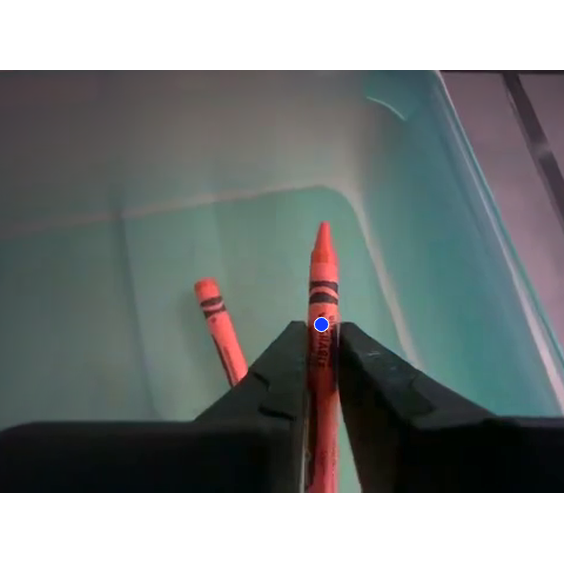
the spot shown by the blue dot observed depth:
97 millimetres
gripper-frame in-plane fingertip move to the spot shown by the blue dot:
3 millimetres to the left / 10 millimetres up
